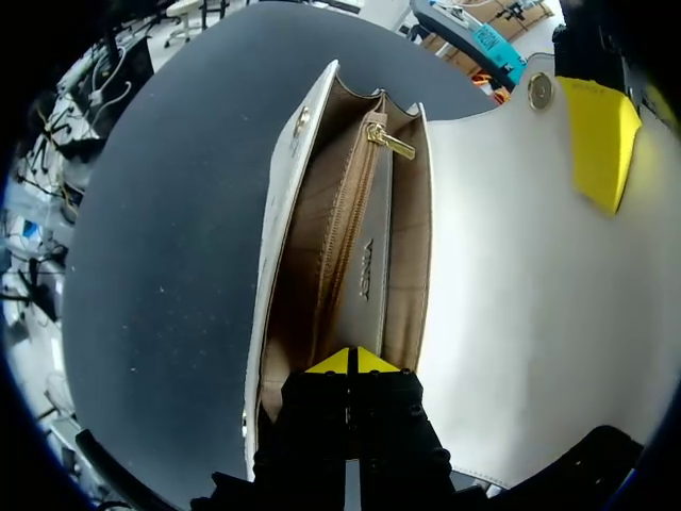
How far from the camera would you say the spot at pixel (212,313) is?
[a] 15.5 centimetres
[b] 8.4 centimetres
[a]

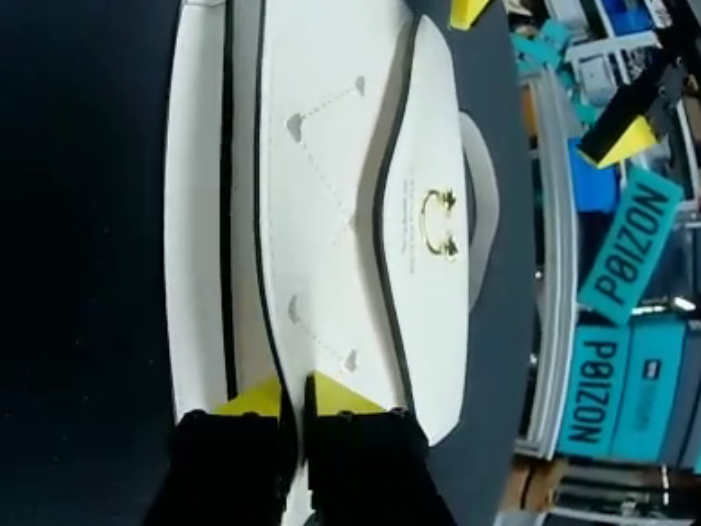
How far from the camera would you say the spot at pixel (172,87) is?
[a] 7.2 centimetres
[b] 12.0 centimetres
[b]

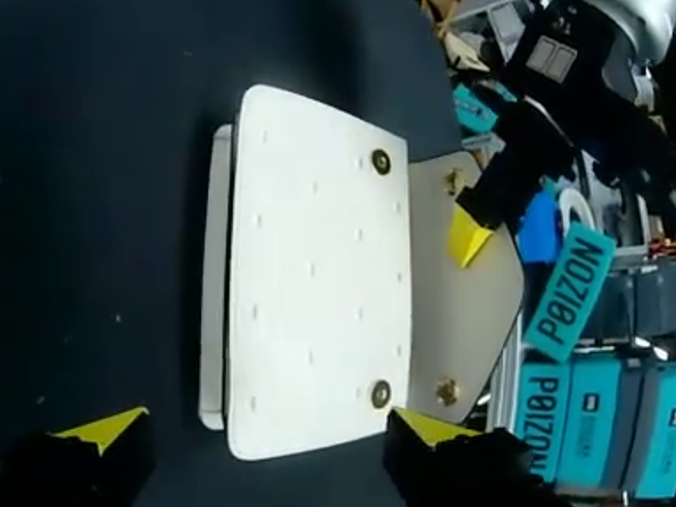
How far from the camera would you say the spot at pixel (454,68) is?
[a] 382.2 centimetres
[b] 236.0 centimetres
[b]

